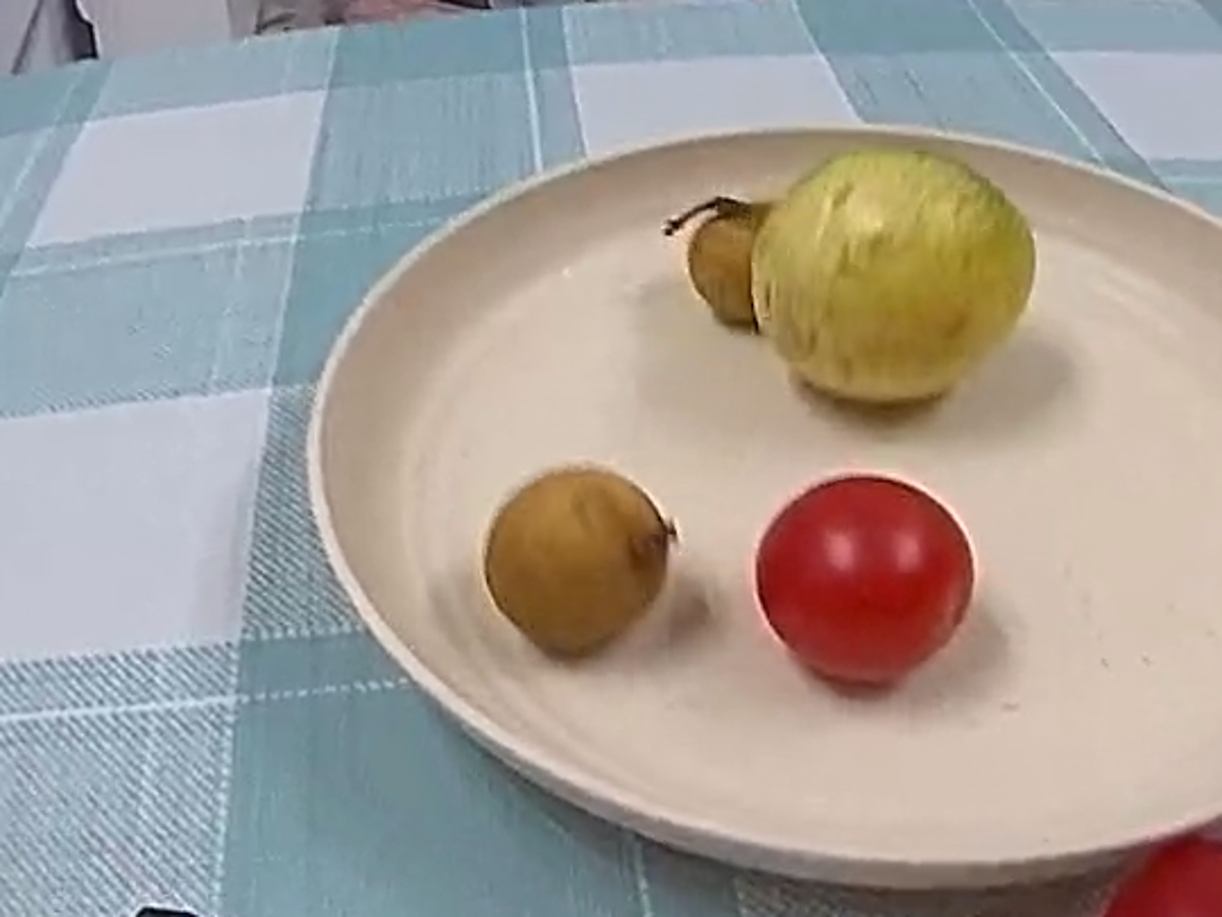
For the cream plate at column 1193, row 487 to end up at the red tomato at column 865, row 569, does it shift right or left? Answer: left
Does the red tomato at column 865, row 569 measure over 0.06 m across? Answer: no
